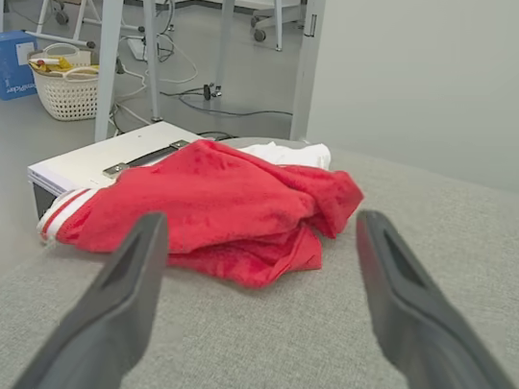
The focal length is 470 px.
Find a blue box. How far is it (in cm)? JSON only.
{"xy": [7, 48], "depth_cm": 150.3}
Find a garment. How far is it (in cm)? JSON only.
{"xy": [246, 206], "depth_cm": 30.9}
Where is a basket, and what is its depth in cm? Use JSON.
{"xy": [66, 88], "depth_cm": 138.5}
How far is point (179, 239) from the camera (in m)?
0.307
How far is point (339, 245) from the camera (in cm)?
35.8
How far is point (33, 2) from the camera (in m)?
2.651
